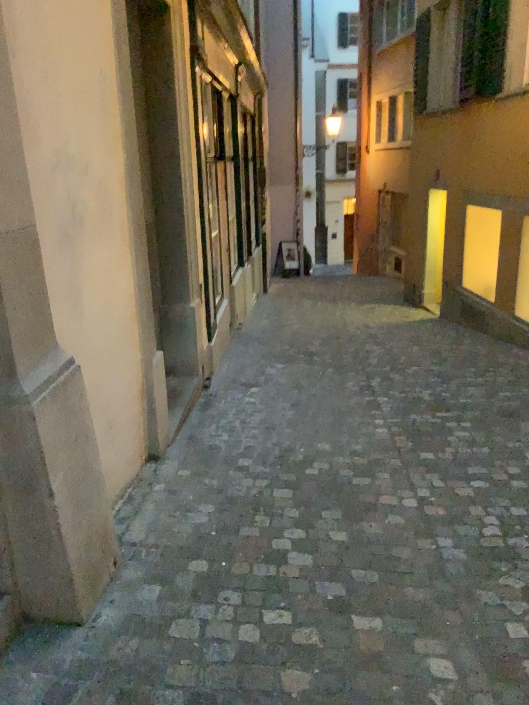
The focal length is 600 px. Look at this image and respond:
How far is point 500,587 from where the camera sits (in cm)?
225

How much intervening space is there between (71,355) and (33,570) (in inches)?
30.4

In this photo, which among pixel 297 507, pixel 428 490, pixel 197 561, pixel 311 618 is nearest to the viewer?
pixel 311 618

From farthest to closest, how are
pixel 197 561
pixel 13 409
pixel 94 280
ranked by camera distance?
pixel 94 280, pixel 197 561, pixel 13 409

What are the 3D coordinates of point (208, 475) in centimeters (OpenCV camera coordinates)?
(-30, 65, 320)

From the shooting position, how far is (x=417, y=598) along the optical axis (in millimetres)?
2178

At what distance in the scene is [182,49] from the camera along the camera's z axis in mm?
4402

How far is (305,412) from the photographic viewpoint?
14.0ft

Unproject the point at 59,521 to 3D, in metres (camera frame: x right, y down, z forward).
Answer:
(-0.64, 0.53, 1.88)

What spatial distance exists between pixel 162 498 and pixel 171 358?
5.12 feet

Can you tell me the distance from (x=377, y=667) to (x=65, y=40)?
2402 mm

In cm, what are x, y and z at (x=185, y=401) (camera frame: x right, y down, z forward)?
(-57, 35, 436)

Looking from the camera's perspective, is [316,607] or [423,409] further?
[423,409]

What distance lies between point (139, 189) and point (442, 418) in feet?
8.19

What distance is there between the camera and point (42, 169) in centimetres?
209

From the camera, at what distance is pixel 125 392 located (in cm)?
302

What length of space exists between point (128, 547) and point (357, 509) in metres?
1.07

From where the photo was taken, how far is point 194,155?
467 cm

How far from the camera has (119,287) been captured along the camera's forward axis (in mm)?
2936

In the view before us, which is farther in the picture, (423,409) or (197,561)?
(423,409)

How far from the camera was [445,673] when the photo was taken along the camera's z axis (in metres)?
1.84

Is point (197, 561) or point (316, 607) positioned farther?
point (197, 561)

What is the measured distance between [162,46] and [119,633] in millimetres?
3930
